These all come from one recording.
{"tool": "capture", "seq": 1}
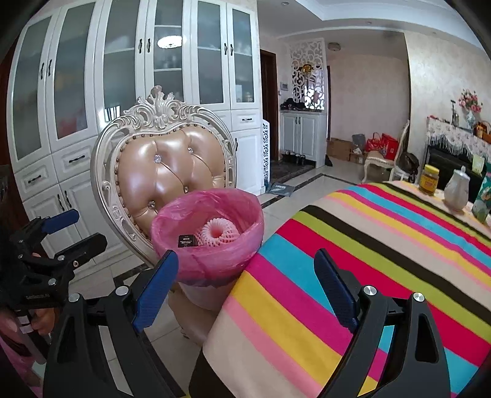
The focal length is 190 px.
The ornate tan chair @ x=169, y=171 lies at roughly 508 mm from the camera.
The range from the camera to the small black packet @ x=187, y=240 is 421 mm.
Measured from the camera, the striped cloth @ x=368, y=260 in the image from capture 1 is 285 mm away.
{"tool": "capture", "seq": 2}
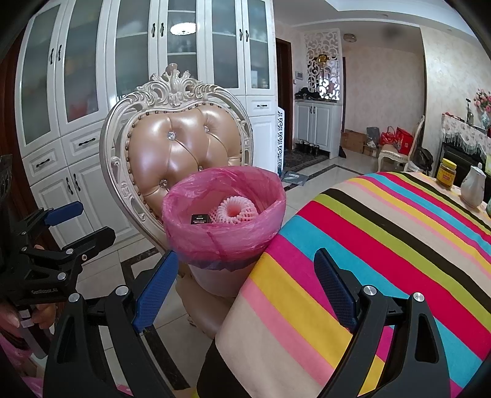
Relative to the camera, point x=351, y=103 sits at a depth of 3135 mm.
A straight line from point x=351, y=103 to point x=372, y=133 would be 775 mm long.
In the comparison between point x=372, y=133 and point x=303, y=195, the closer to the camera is point x=303, y=195.
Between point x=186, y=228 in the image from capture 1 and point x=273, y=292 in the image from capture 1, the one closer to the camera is point x=273, y=292 in the image from capture 1.
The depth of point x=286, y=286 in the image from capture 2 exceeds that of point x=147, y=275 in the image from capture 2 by 135 mm.
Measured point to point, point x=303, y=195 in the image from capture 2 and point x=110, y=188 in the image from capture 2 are 1775 mm apart.
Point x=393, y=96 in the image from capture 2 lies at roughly 2320 mm from the camera.
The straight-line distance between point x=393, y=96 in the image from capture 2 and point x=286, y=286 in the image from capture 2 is 4001 mm.
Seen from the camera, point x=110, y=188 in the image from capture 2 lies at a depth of 361 mm.
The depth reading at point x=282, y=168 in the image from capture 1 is 2983 mm.
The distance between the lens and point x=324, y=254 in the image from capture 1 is 105 mm.
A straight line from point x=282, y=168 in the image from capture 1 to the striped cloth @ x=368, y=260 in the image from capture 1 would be 2797 mm long.
